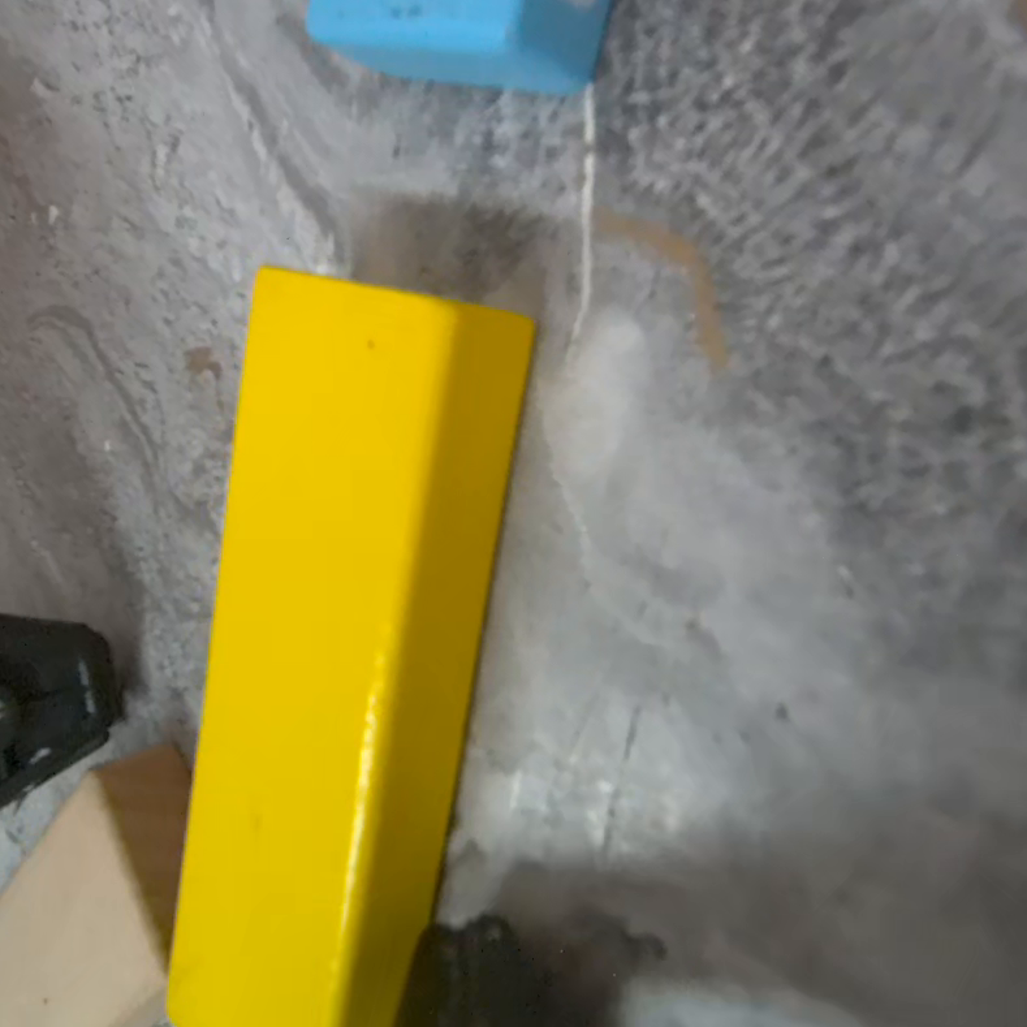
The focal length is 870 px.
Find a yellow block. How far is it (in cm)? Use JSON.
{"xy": [378, 418], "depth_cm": 8.0}
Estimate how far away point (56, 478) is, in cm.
15.5
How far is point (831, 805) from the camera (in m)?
0.074
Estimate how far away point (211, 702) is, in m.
0.097
